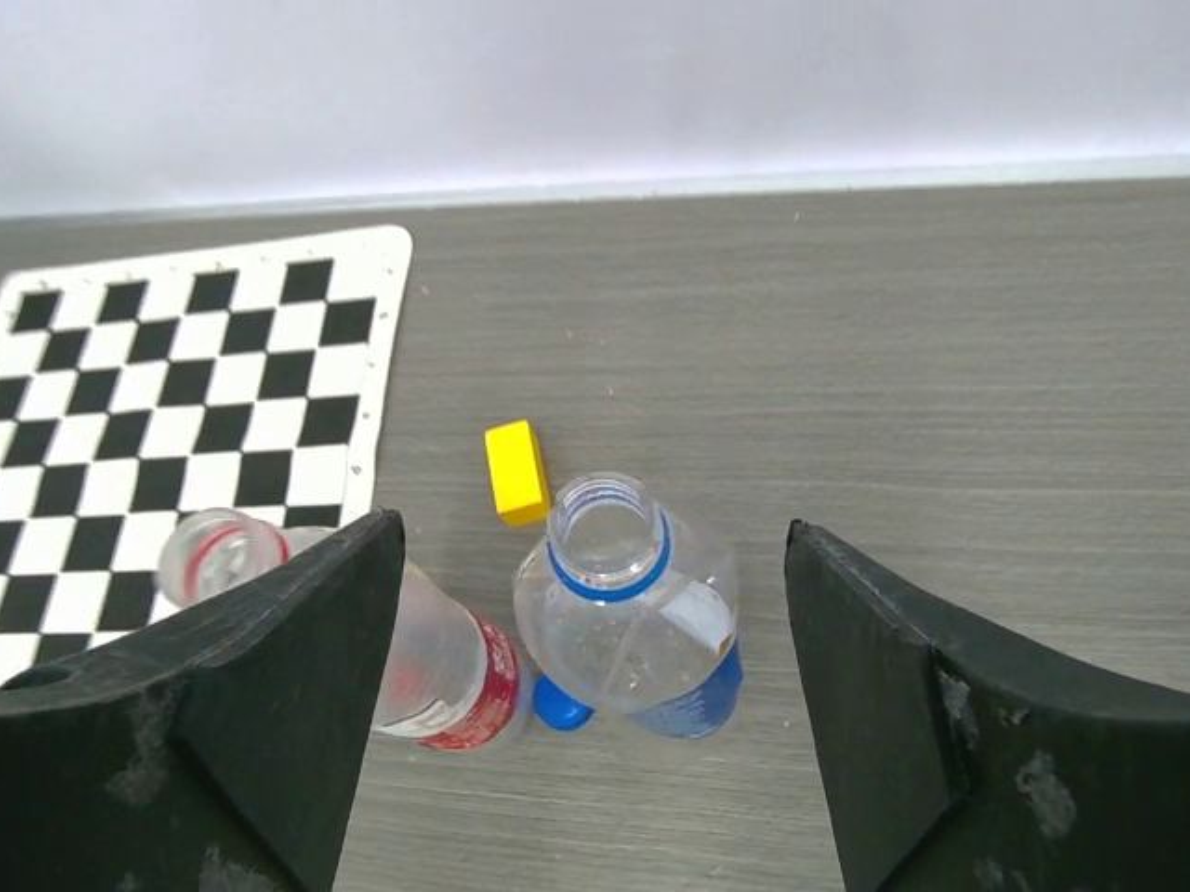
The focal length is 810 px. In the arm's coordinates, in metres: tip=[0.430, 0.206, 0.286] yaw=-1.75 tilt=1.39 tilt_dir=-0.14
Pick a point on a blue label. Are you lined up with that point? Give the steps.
Blue label: at (690, 714)
Spot straight below the gripper: (670, 675)
Gap right in the picture ≈ 0.001 m
Gap up in the picture ≈ -0.003 m
Picture right, in the arm's axes = (cos(yaw), sin(yaw)) = (cos(-1.75), sin(-1.75)) = (-0.178, -0.984)
Picture up, in the arm's axes = (-sin(yaw), cos(yaw)) = (0.984, -0.178)
Move = gap right × picture right + gap up × picture up = 0.001 × (-0.178, -0.984) + (-0.003) × (0.984, -0.178) = (-0.003, 0.000) m
New position = tip + move = (0.430, 0.206) + (-0.003, 0.000) = (0.427, 0.206) m
Distance to move = √((-0.003)² + 0.000²) = 0.003 m
Lined up (within 0.02 m)? 0.003 < 0.02, so yes
